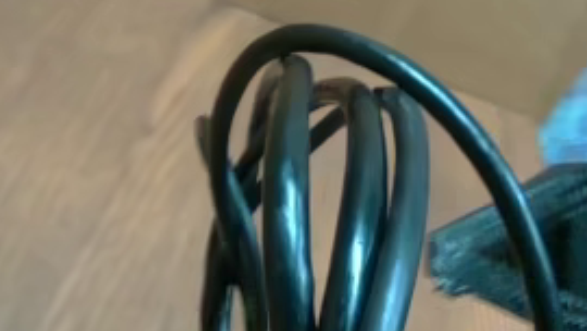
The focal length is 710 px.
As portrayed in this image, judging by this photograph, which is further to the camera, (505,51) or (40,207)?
(505,51)

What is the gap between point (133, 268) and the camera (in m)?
0.527

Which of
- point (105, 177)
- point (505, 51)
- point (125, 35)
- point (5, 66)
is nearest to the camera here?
point (105, 177)

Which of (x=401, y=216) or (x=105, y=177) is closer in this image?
(x=401, y=216)

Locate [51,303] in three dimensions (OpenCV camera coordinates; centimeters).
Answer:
(-16.4, 9.4, 48.5)

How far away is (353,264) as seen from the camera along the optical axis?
0.260 feet

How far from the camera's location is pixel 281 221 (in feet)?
0.284

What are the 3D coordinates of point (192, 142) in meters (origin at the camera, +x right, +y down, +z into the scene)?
(-0.091, -0.020, 0.649)

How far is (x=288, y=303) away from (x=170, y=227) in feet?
1.623

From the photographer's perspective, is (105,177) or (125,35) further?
(125,35)

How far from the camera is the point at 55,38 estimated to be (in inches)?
27.35

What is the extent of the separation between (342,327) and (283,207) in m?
0.017

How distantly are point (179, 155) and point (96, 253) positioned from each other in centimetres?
13.5

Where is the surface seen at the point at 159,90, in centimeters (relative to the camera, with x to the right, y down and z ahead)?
(-12.8, -7.2, 69.0)

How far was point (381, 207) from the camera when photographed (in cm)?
8.4

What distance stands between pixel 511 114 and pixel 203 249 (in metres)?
0.477

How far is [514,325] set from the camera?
608mm

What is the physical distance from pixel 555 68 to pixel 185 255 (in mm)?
523

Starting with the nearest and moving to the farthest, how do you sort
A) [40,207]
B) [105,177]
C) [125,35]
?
[40,207]
[105,177]
[125,35]

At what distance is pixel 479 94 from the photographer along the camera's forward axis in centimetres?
87.1

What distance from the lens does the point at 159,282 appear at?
0.526 m

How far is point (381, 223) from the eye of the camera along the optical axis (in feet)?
0.272
